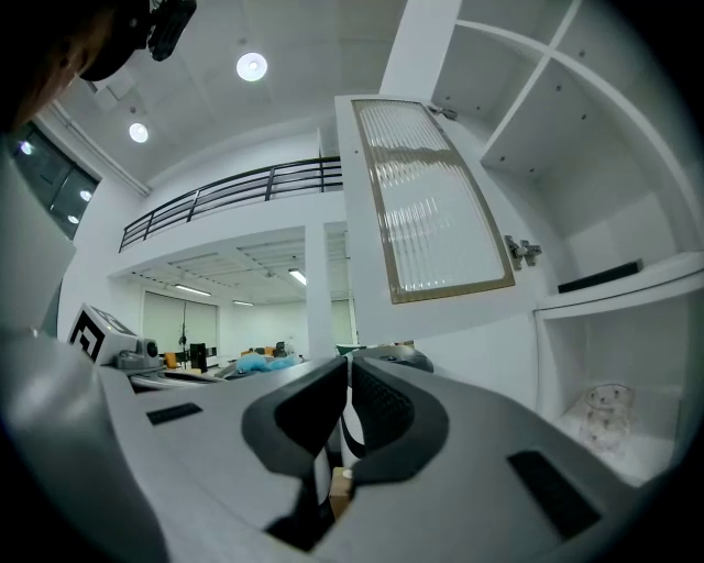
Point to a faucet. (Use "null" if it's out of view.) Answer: null
